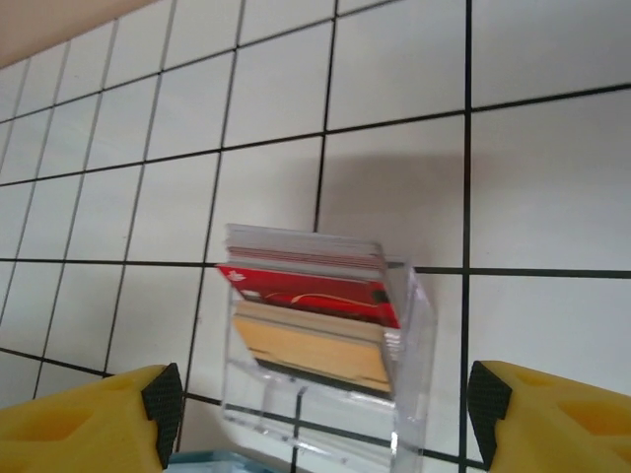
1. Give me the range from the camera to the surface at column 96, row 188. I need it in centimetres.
41.1 cm.
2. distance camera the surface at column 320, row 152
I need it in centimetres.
28.5 cm.
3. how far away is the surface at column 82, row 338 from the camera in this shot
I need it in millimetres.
368 mm.
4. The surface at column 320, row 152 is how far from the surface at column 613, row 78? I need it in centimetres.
17.6 cm.
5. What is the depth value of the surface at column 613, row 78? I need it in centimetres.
20.7 cm.
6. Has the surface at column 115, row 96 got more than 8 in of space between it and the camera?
Yes.
